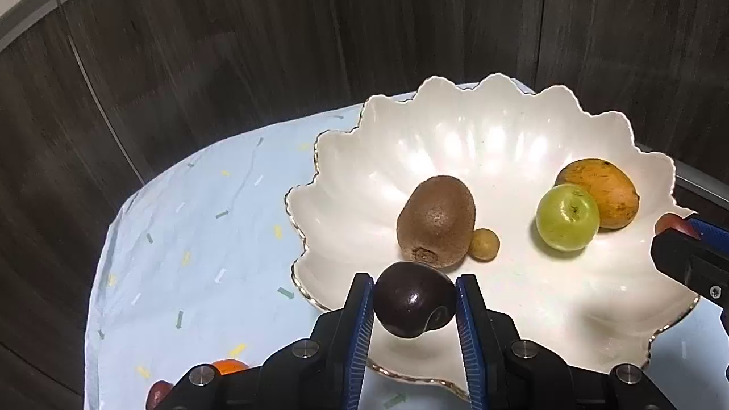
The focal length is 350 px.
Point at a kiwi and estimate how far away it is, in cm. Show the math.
Position in the image: (435, 222)
Opposite edges: (401, 210), (472, 230)
Size in the image = sqrt((472 - 401)^2 + (230 - 210)^2) = 74 px
Real size ≈ 4.8 cm
Depth = focal length * real size / size in the image = 350 * 4.8 / 74 = 22.7 cm
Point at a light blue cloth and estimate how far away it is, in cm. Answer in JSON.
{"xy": [192, 281], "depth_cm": 25.2}
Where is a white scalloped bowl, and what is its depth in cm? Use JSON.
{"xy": [599, 305], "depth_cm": 21.0}
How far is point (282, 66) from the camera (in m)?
0.547
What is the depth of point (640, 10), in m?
0.305
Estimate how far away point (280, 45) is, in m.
0.524
